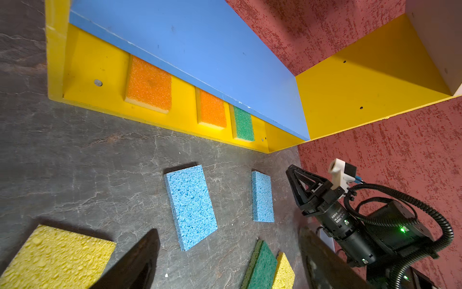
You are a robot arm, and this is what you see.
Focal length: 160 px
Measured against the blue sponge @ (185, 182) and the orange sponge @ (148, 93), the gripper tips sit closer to the blue sponge.
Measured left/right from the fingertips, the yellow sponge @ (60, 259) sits 17 cm left.
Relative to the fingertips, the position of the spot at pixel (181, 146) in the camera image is higher.
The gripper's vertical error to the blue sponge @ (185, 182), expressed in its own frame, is 10 cm down.
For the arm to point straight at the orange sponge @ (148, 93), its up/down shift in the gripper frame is 4 cm up.
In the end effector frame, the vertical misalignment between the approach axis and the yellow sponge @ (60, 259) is 9 cm down.
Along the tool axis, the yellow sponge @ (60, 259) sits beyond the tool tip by 4 cm.
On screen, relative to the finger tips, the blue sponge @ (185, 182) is higher.
